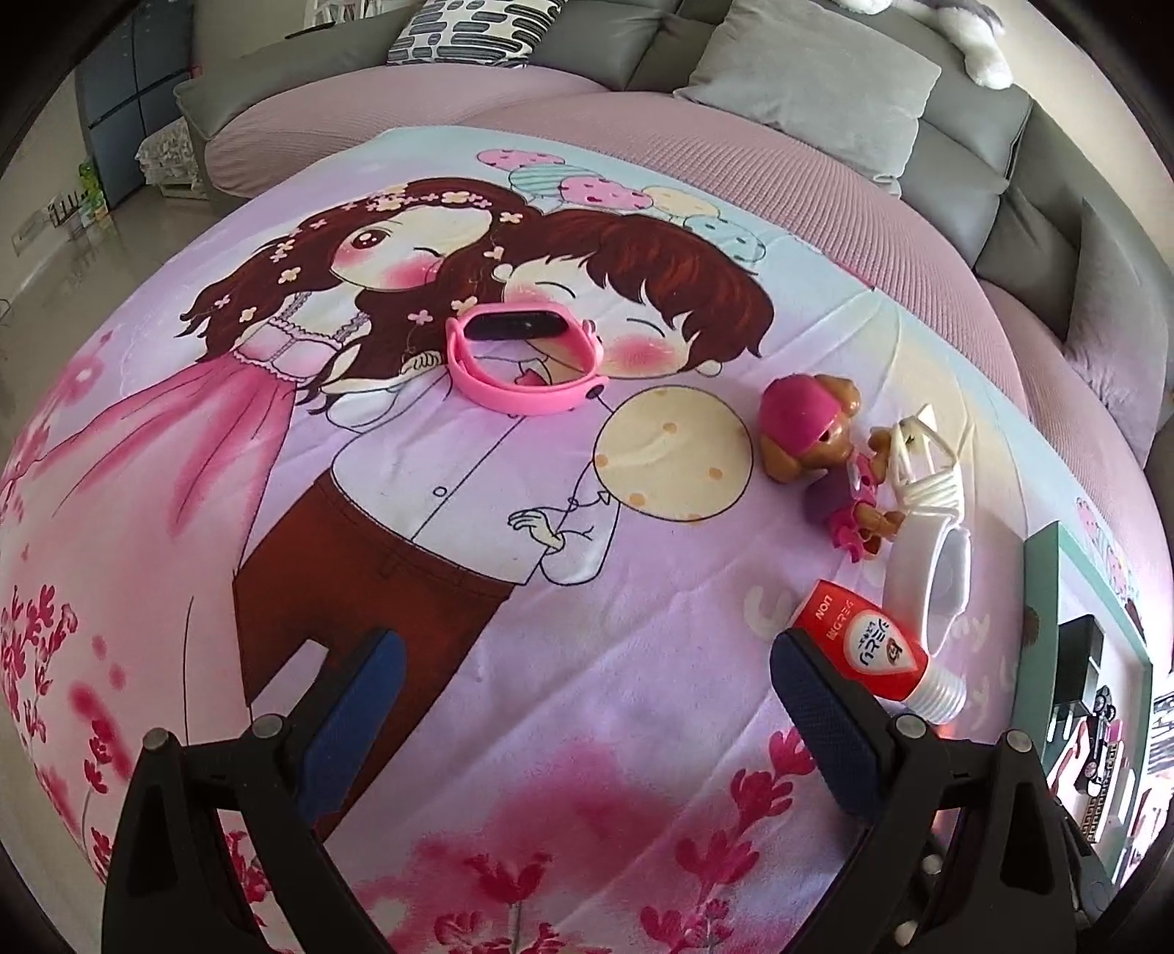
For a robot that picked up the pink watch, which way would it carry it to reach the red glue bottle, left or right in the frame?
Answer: right
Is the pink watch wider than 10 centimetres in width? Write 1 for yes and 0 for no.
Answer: 0
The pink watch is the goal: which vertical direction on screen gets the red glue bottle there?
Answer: up
